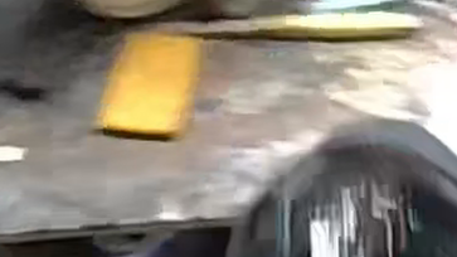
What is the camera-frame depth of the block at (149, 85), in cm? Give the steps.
Edge pixels: (160, 32), (140, 137)
Real size parallel to the image plane ≈ 6.9 cm
Apparent size = √((160 - 140)² + (137 - 32)²) = 107 px
Focal length ≈ 950 px
Distance from the camera = focal length × real size / apparent size = 950 × 6.9 / 107 = 61.3 cm
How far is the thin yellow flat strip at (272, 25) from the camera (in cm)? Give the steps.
Edge pixels: (155, 30), (420, 20)
Real size parallel to the image plane ≈ 17.4 cm
Apparent size = √((420 - 155)² + (30 - 20)²) = 265 px
Distance from the camera = focal length × real size / apparent size = 950 × 17.4 / 265 = 62.4 cm
